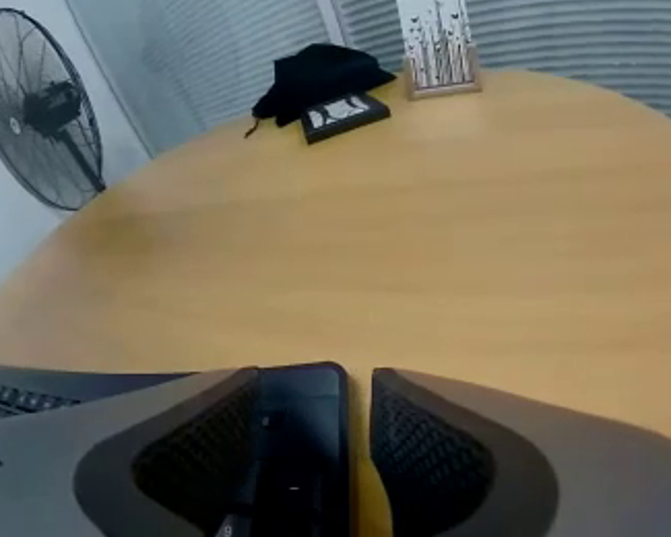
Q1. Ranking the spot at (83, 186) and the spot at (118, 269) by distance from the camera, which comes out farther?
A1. the spot at (83, 186)

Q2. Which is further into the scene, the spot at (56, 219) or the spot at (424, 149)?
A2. the spot at (56, 219)

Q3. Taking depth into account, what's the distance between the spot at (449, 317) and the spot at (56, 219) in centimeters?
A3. 163.1 cm

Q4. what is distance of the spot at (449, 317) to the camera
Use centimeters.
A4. 14.7 cm

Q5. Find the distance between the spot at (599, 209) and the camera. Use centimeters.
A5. 15.3 cm

